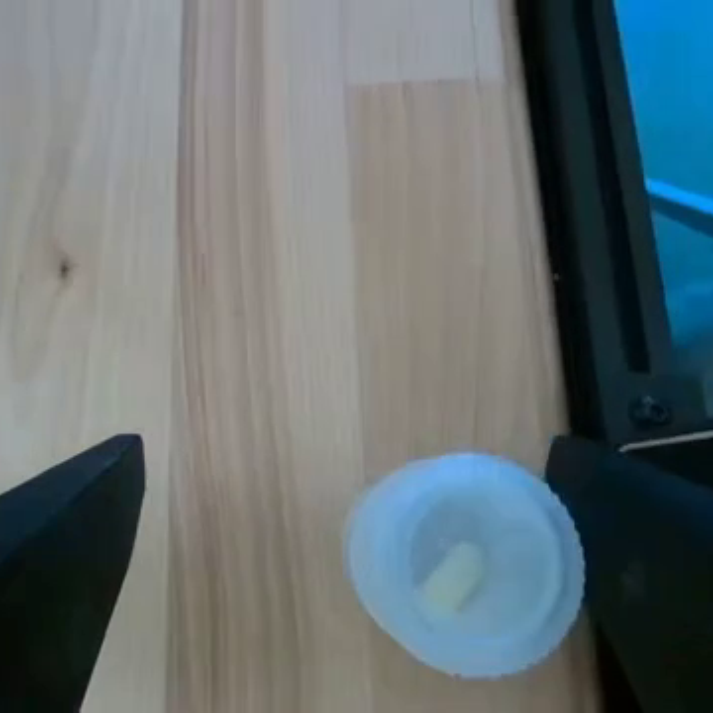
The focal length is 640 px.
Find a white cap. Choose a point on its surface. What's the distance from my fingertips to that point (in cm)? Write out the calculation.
Where the fingertips would meet: at (344, 475), depth ≈ 11.0 cm
White cap: at (462, 537), depth ≈ 9.5 cm
Forward = object depth - fingertip depth = 9.5 - 11.0 = -1.5 cm
Right of the fingertips ≈ 1.6 cm
Down from the fingertips ≈ 0.7 cm
Straight-line distance = sqrt(forward^2 + right^2 + down^2) = sqrt((-1.5)^2 + 1.6^2 + 0.7^2) = 2.3 cm
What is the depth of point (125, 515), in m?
0.098
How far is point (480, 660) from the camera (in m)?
0.091
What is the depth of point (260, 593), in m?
0.151
